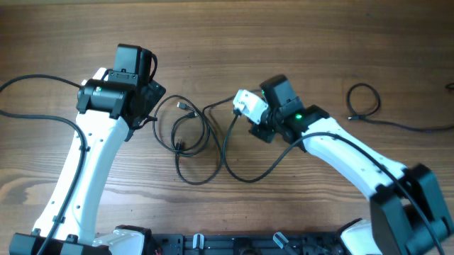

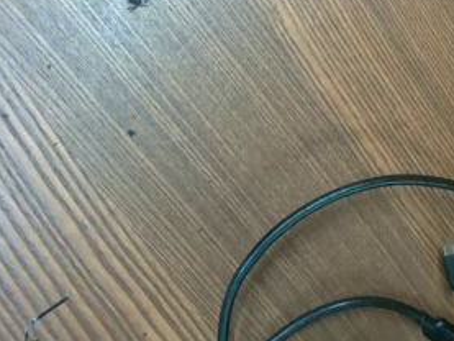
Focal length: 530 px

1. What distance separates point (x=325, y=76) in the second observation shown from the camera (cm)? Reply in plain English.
In camera coordinates, point (x=325, y=76) in the second observation shown has a depth of 28.1 centimeters.
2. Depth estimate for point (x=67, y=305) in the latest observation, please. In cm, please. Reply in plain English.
The estimated depth of point (x=67, y=305) in the latest observation from the camera is 28.5 centimeters.
